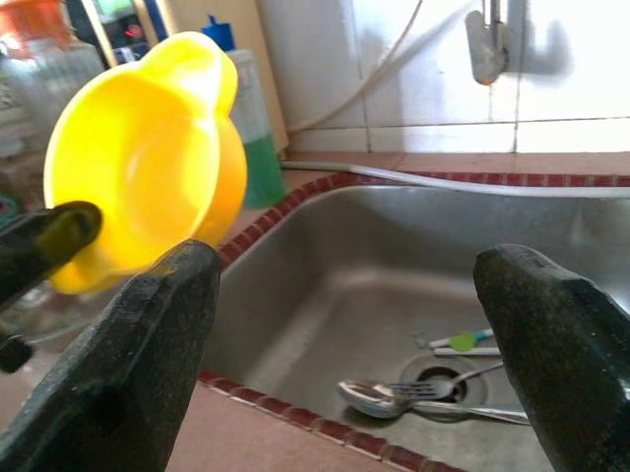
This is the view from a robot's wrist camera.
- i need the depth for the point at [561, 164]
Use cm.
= 42.1
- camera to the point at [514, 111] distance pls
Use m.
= 0.453
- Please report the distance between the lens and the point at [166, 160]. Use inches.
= 9.2
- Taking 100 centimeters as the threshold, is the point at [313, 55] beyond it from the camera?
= No.
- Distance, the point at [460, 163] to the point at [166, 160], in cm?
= 35.9
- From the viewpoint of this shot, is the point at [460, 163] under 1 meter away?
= Yes.
